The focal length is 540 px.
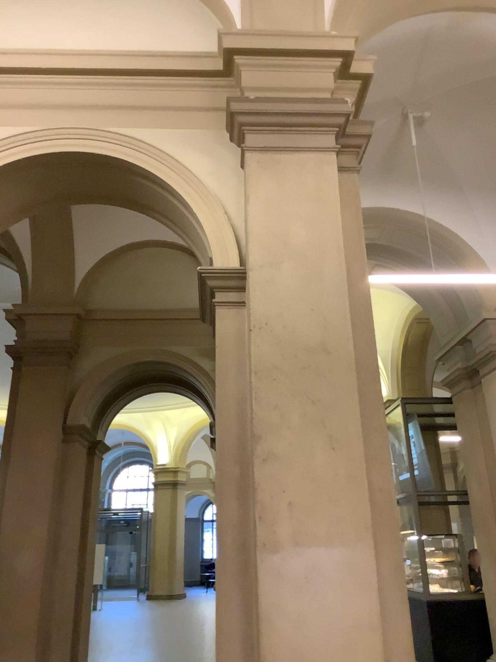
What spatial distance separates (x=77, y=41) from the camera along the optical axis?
12.3 ft

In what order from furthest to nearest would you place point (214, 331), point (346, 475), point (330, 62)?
point (330, 62), point (214, 331), point (346, 475)

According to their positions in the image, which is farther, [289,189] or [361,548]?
[289,189]

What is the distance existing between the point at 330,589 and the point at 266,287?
4.88ft

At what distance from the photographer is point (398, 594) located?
2.59 m

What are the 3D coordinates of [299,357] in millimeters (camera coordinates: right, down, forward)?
(270, 168, 2785)

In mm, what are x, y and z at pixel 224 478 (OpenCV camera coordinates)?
(-109, 760, 2682)

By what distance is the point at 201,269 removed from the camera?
3.18 meters

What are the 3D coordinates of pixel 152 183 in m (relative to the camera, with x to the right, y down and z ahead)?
(-0.61, -0.90, 3.49)

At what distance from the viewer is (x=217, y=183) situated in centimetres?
337

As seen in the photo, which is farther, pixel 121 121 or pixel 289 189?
pixel 121 121

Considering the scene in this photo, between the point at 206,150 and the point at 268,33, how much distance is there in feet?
2.85

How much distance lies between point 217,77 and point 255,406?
2.24m

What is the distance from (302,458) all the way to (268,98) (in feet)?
7.12

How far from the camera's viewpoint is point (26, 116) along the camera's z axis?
11.5ft

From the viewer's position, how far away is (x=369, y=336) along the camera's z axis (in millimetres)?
3061

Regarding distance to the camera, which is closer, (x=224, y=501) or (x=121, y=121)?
(x=224, y=501)

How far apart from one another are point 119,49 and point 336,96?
149 centimetres

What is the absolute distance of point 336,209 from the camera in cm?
313

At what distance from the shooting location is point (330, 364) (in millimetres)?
2775

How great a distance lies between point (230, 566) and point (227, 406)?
76 cm

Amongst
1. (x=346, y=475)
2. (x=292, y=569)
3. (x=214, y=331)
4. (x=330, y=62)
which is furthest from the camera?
(x=330, y=62)

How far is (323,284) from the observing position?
293 centimetres
